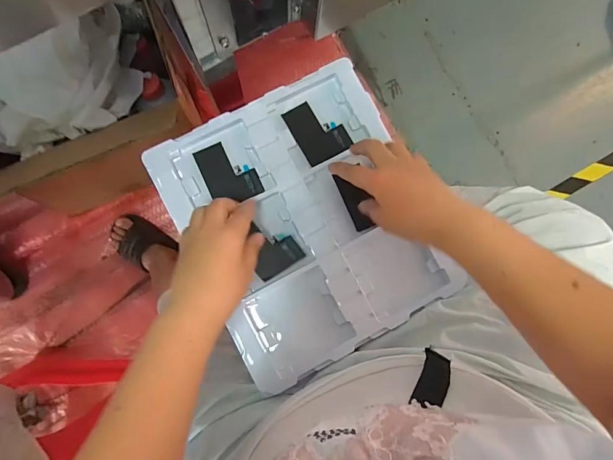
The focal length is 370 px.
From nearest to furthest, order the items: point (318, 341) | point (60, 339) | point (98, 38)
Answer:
point (318, 341), point (98, 38), point (60, 339)

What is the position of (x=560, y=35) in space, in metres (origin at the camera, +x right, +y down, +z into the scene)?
(0.722, -0.554, 1.062)

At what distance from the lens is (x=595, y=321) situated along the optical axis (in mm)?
256

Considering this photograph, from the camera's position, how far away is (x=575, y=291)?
0.878 feet

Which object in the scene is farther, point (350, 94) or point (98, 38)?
point (98, 38)

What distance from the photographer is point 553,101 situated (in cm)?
105.6

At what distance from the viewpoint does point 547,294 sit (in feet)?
0.897

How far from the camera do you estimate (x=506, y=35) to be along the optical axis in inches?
41.52

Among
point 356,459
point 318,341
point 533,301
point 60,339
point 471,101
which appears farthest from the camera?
point 471,101

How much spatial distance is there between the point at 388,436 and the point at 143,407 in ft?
0.558

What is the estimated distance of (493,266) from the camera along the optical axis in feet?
0.973

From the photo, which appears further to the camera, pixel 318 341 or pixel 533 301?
pixel 318 341

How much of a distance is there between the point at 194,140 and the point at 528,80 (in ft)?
3.313

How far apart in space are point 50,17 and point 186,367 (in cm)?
60.6

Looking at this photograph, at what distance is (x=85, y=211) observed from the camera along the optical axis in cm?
84.7

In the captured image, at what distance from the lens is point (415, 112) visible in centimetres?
102.3

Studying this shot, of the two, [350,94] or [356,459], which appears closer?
[356,459]

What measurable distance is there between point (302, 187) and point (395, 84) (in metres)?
0.727

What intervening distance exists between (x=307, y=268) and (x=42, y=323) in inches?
32.17

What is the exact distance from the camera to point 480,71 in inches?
40.49

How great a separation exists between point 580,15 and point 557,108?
0.923ft

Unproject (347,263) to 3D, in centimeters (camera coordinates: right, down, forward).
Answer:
(4.9, 4.0, 44.2)

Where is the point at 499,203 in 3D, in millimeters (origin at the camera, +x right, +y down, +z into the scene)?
(262, -36, 504)
